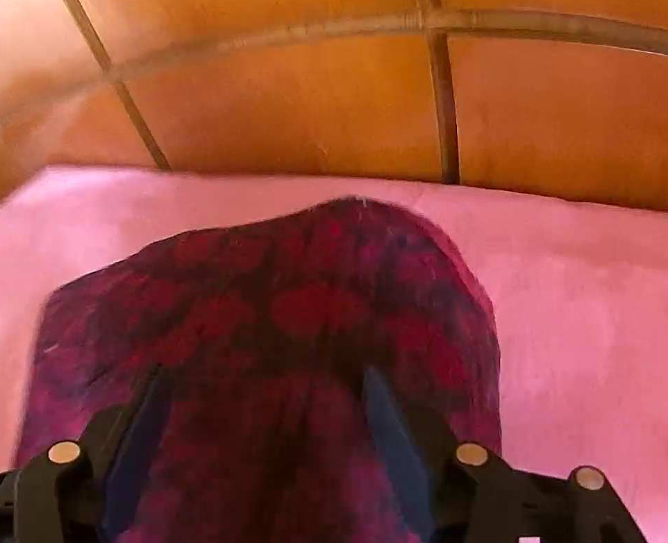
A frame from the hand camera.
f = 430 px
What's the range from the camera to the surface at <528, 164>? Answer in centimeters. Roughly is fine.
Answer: 35 cm
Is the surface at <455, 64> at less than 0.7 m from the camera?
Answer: yes
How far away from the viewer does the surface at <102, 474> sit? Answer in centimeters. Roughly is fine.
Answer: 7 cm
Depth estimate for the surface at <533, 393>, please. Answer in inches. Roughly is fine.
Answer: 9 in
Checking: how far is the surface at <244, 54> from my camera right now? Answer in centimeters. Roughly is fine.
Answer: 37 cm
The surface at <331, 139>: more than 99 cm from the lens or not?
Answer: no
